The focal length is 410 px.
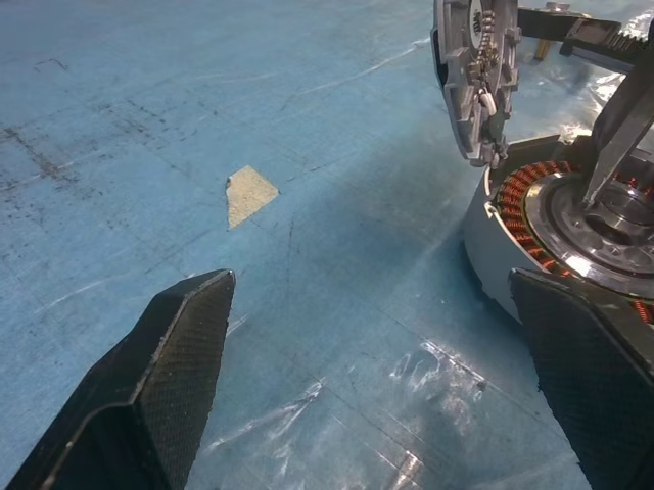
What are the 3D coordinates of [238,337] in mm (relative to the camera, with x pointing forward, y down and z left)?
(130, 29, 29)

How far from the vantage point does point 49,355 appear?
0.121m

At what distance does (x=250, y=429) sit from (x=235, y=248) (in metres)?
0.066

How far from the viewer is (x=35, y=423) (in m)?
0.109

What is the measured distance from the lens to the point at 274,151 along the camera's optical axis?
193 mm

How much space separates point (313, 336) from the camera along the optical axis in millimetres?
132

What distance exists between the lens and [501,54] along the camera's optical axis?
15.0 cm

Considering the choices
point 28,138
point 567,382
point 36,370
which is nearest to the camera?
point 567,382

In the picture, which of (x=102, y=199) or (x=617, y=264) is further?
(x=102, y=199)

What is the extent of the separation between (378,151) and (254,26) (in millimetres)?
160

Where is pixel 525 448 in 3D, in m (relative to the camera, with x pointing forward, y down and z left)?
(0.114, 0.058, -0.057)

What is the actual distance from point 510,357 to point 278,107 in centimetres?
16.6

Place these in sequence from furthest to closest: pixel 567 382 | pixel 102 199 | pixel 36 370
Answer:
pixel 102 199 > pixel 36 370 > pixel 567 382

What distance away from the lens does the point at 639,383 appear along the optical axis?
0.061 m

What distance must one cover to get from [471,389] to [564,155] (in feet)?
0.343

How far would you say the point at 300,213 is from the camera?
0.168m

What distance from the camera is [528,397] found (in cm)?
12.4

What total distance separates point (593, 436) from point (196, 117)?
0.204 metres

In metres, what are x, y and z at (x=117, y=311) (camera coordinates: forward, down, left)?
(0.132, 0.021, 0.069)

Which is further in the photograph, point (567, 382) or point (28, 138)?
point (28, 138)

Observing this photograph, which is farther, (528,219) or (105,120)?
(105,120)

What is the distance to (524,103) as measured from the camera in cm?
24.6

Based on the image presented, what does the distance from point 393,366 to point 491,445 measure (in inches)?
1.36
